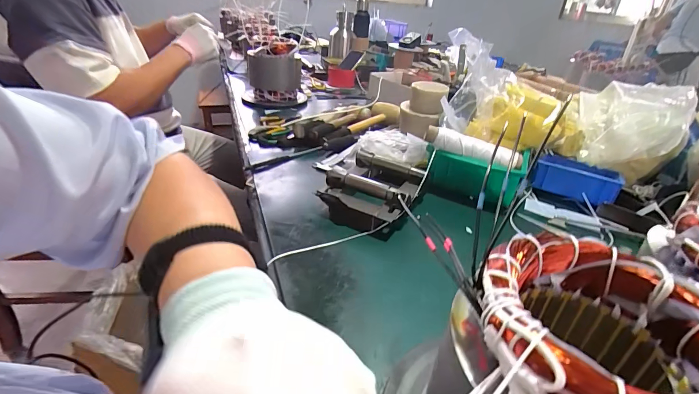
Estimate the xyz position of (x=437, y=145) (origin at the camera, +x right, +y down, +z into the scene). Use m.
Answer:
(0.160, -0.093, 0.622)

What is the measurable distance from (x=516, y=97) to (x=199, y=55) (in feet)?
2.454

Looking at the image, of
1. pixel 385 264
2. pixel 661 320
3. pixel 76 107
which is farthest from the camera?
pixel 385 264

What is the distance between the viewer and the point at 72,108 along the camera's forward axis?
25.4cm

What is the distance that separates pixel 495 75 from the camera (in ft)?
2.183

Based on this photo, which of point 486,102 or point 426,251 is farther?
point 486,102

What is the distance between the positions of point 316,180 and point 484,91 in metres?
0.371

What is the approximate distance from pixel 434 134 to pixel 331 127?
0.283 m

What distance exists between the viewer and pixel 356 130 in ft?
2.859

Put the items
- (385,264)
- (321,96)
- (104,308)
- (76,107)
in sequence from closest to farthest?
(76,107), (385,264), (104,308), (321,96)

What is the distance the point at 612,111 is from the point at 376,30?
1275mm

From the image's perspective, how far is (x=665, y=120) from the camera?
59.7cm

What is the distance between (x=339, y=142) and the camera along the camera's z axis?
776 millimetres

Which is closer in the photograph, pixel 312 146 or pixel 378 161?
pixel 378 161

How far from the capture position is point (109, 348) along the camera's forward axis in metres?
0.644

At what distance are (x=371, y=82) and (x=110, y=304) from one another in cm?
99.0

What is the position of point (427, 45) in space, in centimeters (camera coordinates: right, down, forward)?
(35.5, -68.3, 155.7)

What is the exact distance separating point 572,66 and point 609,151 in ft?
4.082

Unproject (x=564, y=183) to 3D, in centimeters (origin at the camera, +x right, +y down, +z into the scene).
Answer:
(40.4, -2.6, 64.0)

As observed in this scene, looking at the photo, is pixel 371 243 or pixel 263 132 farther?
pixel 263 132

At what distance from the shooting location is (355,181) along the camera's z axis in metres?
0.563

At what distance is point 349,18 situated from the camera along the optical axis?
1353 millimetres

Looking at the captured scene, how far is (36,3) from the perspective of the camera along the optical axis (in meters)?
0.657
